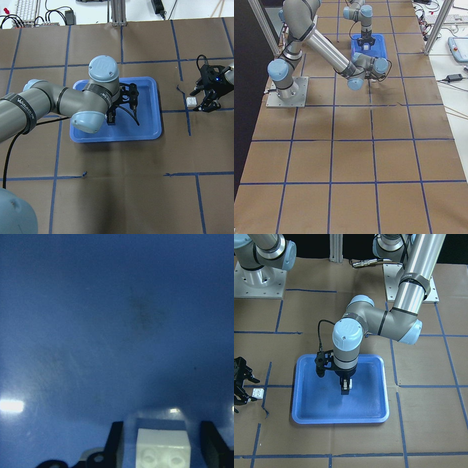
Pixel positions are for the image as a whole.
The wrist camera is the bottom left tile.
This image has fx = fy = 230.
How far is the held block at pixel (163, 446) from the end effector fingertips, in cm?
That's about 2.5cm.
